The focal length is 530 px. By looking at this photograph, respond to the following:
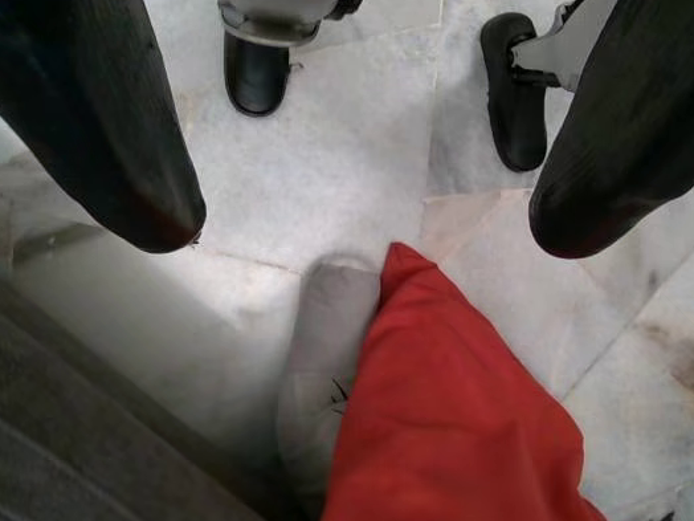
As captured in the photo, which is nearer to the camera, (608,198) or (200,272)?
(608,198)

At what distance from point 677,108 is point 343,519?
0.32 metres

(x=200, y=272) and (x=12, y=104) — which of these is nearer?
(x=12, y=104)

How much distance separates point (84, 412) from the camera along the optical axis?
0.33 metres

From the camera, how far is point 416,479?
34.4cm

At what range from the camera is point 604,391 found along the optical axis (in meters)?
0.74

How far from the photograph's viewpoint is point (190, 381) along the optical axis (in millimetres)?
634

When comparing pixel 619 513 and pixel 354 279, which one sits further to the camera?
pixel 619 513

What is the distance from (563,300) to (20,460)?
64.3 centimetres

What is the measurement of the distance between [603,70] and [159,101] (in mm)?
66

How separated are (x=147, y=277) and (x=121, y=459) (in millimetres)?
322

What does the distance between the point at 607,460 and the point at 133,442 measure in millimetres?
688

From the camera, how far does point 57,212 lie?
1.942 ft

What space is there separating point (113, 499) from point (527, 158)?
1.843 feet

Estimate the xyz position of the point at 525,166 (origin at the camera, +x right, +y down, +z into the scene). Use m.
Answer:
(0.224, -0.117, 0.650)

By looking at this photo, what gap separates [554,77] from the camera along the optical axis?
52.8 centimetres

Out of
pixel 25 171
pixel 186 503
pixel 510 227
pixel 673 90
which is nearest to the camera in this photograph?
pixel 673 90

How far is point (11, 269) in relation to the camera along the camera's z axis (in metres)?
0.59

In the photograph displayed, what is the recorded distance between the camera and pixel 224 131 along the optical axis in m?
0.61

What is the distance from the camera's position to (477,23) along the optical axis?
0.65 metres

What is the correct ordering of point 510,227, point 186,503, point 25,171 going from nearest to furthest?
point 186,503 → point 25,171 → point 510,227

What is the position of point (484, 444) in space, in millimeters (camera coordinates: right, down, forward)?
(109, 146, 410)

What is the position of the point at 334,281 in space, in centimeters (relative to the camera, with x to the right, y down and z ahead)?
(-1.3, 2.4, 58.6)
